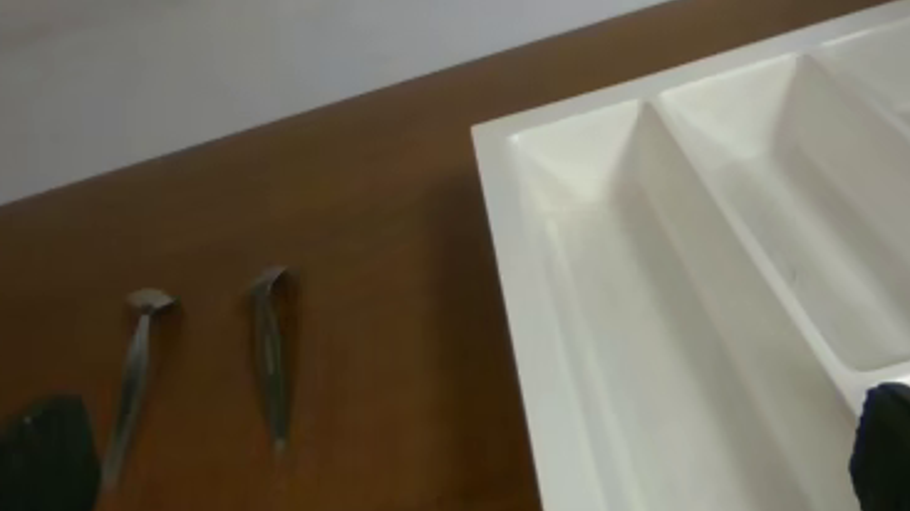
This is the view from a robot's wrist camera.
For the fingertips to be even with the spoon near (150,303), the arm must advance 11.6 in.
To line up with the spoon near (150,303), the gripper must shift left.
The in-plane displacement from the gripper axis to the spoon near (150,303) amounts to 7.3 in left and 8.0 in down.
